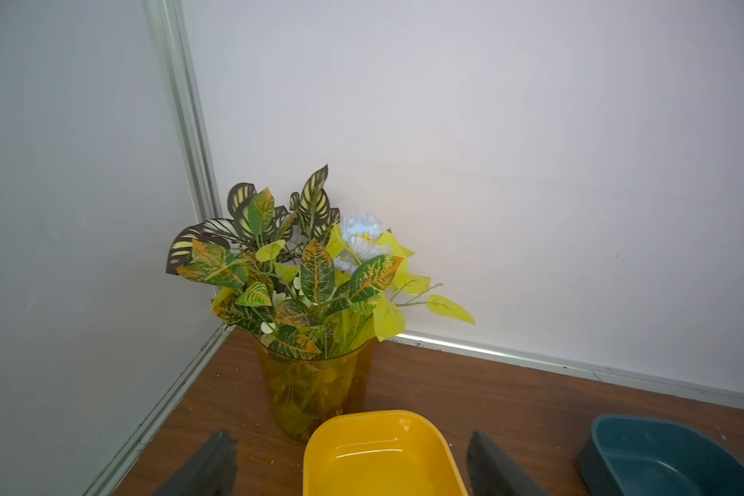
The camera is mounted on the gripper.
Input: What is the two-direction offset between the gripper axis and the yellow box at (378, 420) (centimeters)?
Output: Right: 4.2 cm; down: 24.1 cm.
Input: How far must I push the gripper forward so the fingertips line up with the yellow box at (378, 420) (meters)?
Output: Around 0.175 m.
